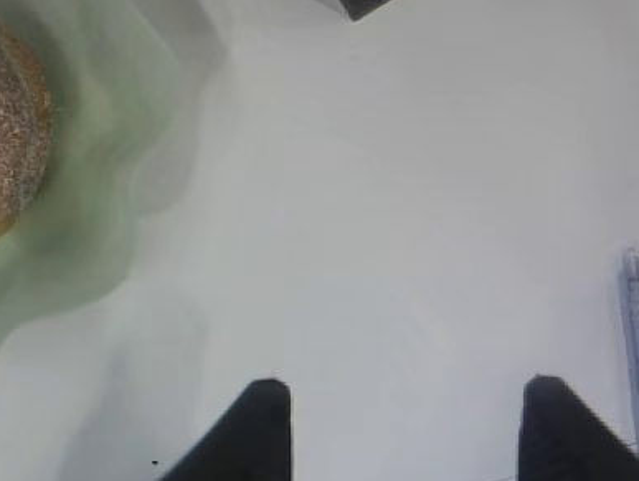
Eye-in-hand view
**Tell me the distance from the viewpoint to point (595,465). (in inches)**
I'd estimate 3.5 in.

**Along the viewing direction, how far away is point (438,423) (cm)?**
About 35.5 cm.

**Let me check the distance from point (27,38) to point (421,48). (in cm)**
Roughly 17.6 cm in a straight line.

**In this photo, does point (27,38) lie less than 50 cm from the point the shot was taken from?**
yes

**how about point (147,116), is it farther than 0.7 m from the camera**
no

